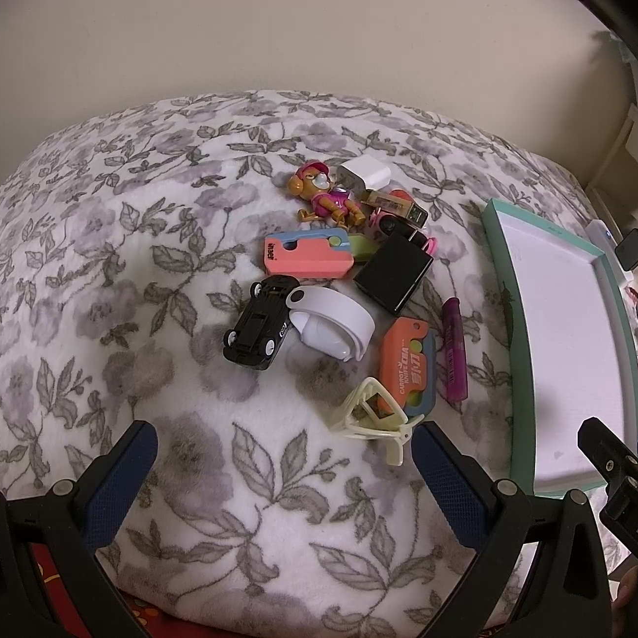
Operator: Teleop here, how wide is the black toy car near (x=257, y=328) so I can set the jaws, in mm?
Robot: Something like 35 mm.
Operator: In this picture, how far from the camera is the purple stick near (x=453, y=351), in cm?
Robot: 19.7 cm from the camera.
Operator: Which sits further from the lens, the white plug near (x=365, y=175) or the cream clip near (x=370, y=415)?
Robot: It's the white plug.
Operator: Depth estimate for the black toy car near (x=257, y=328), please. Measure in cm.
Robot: Depth: 19.6 cm.
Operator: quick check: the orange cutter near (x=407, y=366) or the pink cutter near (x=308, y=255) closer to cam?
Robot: The orange cutter is closer to the camera.
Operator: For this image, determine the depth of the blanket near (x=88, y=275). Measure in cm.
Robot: Somewhere near 25.4 cm.
